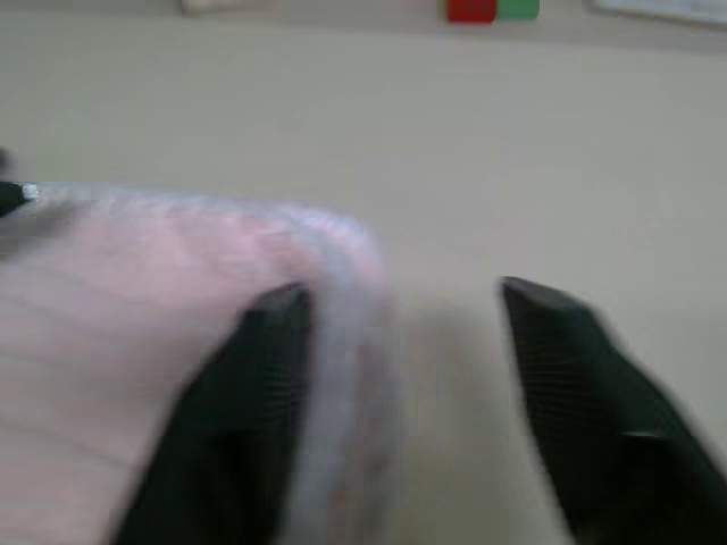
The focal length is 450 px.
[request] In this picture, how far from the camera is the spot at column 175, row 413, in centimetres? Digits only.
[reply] 6.5
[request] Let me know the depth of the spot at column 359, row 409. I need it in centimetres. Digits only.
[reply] 8.7
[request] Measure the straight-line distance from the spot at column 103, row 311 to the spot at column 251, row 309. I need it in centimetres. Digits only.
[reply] 5.1
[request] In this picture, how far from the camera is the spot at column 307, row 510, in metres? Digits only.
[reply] 0.071
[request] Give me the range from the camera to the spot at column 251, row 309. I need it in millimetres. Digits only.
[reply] 76
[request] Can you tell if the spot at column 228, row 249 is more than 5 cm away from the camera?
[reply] Yes
